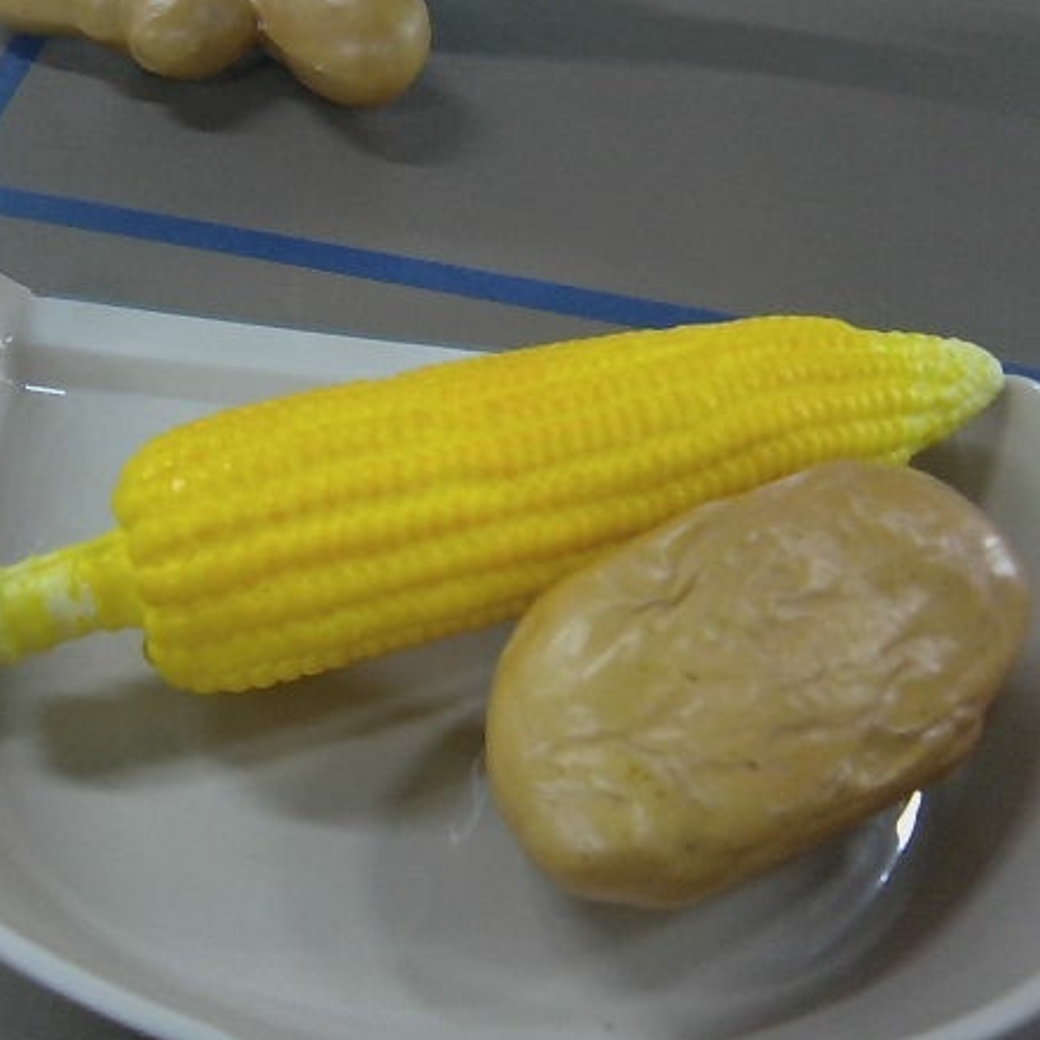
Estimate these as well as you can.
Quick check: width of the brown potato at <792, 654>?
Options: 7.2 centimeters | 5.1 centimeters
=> 5.1 centimeters
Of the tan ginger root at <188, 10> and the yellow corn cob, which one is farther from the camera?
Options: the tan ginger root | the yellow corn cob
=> the tan ginger root
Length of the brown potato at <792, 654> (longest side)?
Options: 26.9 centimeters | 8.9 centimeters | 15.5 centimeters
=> 8.9 centimeters
